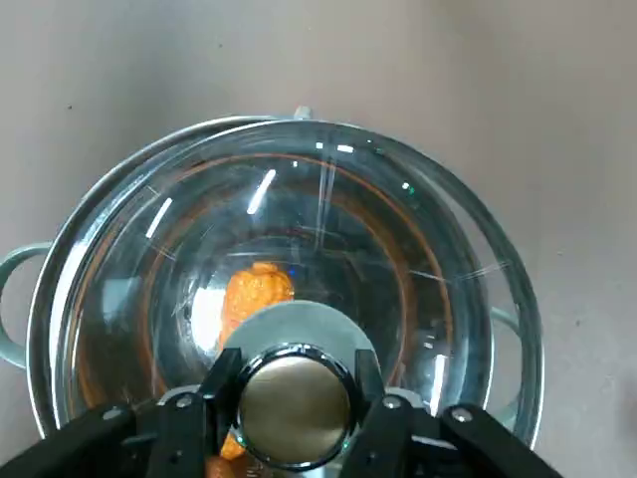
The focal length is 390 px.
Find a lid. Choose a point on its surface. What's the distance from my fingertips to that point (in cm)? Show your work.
Where the fingertips would meet: at (299, 369), depth ≈ 15.6 cm
Lid: at (233, 223), depth ≈ 21.5 cm
Ahead = object depth - fingertip depth = 21.5 - 15.6 = 5.9 cm
Right of the fingertips ≈ -4.0 cm
Down from the fingertips ≈ -6.2 cm
Straight-line distance = √(ahead² + right² + down²) = √(5.9² + (-4.0)² + (-6.2)²) = 9.4 cm
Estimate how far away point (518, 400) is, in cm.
19.0
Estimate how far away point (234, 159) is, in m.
0.196
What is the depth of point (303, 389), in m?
0.124
